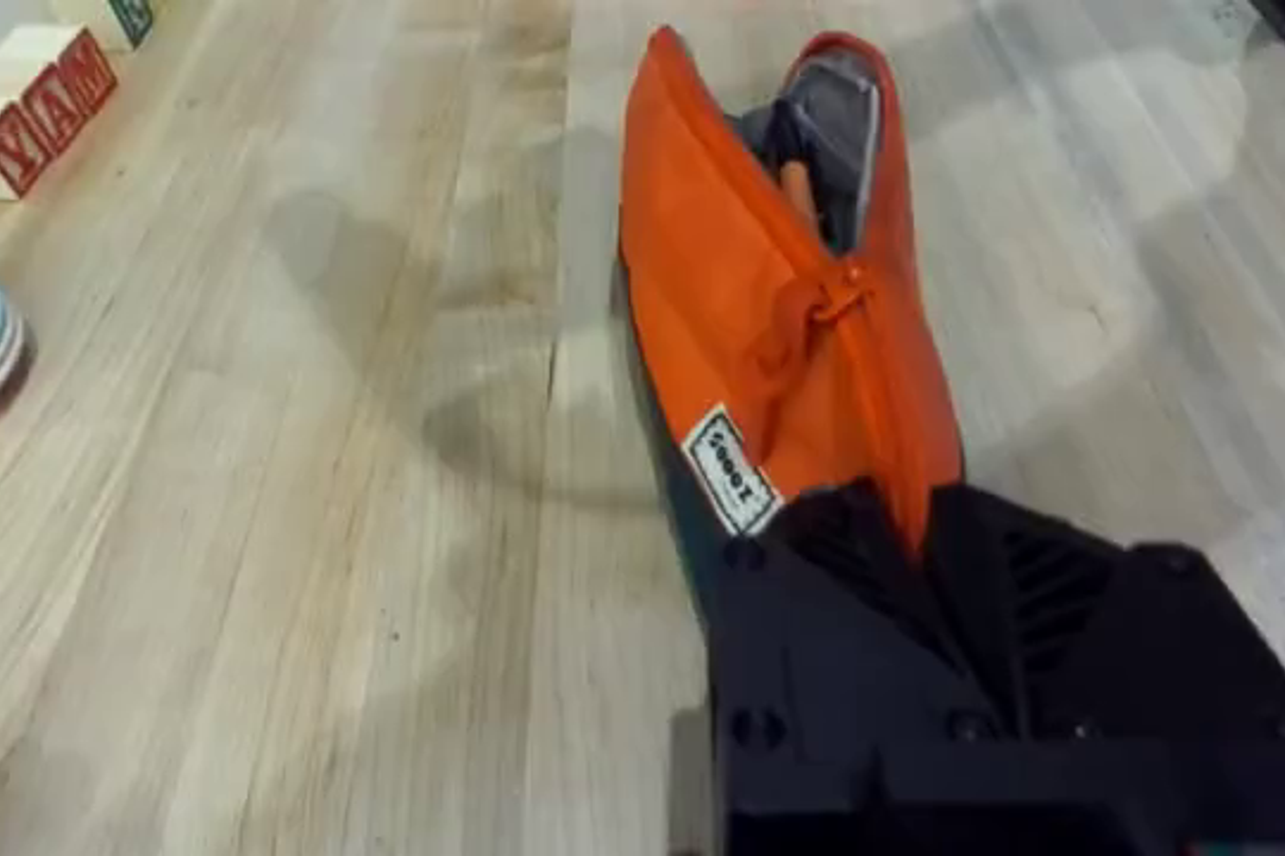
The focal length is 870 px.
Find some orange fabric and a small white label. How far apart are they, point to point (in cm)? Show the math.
Orange fabric: at (781, 329), depth ≈ 20.3 cm
Small white label: at (738, 488), depth ≈ 21.8 cm
Gap in the image plane ≈ 3.9 cm
Depth gap = 21.8 − 20.3 = 1.5 cm
Straight-line distance = √(gap in the image plane² + depth gap²) = √(3.9² + 1.5²) = 4.2 cm
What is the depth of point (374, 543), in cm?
27.1
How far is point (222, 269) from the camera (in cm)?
34.3
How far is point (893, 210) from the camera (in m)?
0.212
